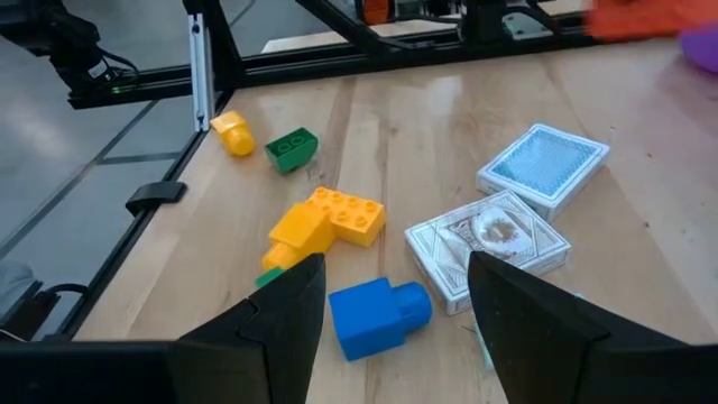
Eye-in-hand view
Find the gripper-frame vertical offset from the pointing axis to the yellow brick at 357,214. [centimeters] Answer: down: 5.2
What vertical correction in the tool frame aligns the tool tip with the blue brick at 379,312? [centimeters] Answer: down: 7.7
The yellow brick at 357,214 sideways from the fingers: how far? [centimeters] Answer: left: 1.4
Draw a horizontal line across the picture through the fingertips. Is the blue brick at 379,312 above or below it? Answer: below
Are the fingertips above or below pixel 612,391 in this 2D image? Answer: above
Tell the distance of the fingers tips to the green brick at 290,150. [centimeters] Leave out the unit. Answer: 27.3
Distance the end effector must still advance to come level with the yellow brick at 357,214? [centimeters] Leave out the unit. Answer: 16.6
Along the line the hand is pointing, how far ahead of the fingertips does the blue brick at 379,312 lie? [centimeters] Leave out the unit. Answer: 7.8
